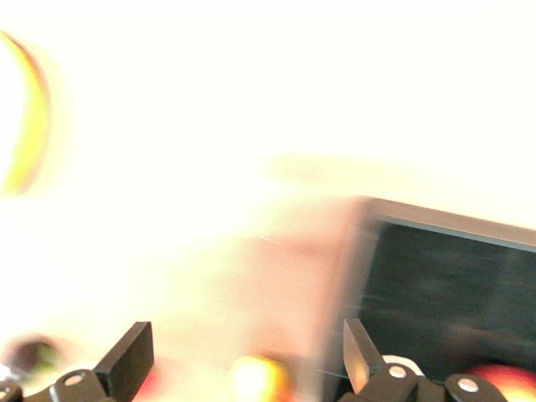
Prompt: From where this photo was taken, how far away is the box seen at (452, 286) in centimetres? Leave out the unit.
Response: 33.5

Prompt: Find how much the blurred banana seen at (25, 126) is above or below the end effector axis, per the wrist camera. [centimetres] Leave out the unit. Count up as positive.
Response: 13.1

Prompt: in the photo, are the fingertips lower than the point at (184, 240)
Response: yes

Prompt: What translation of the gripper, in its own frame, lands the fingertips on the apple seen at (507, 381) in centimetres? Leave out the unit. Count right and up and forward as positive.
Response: 24.6, -12.8, 14.8

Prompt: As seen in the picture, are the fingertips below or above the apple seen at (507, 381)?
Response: above

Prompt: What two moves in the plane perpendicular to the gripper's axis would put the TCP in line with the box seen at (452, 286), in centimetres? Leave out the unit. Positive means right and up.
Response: 20.0, -3.8

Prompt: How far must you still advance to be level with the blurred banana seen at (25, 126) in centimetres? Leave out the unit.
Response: 19.9

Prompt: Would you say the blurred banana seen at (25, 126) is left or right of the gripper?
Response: left

